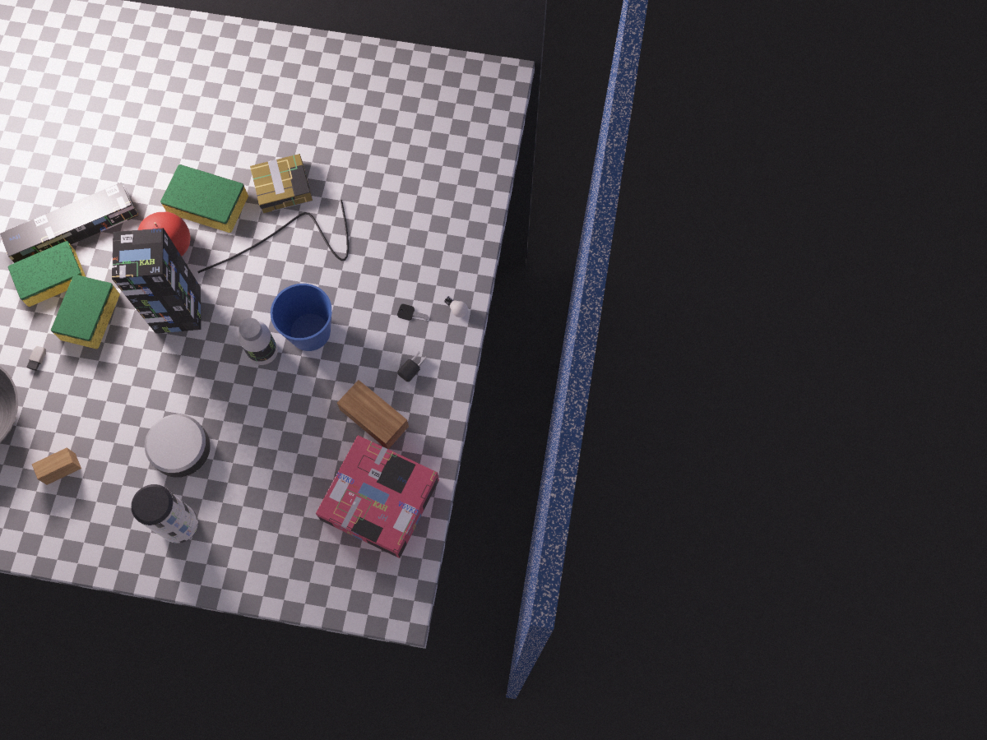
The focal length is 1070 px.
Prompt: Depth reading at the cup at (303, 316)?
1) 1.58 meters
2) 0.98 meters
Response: 1) 1.58 meters

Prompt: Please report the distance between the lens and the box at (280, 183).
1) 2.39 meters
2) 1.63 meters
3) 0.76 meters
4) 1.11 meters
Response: 2) 1.63 meters

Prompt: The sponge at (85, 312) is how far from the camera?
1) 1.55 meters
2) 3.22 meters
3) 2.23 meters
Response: 1) 1.55 meters

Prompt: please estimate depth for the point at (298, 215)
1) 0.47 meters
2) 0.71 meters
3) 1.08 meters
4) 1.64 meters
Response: 4) 1.64 meters

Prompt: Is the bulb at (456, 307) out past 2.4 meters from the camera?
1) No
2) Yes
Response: 1) No

